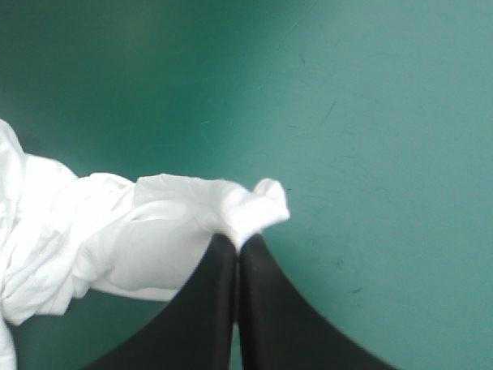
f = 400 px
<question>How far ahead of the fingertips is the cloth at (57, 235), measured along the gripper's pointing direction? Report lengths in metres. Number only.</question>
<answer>0.156</answer>
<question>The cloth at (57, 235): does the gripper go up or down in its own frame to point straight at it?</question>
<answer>down</answer>
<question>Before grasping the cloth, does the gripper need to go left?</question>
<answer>yes</answer>
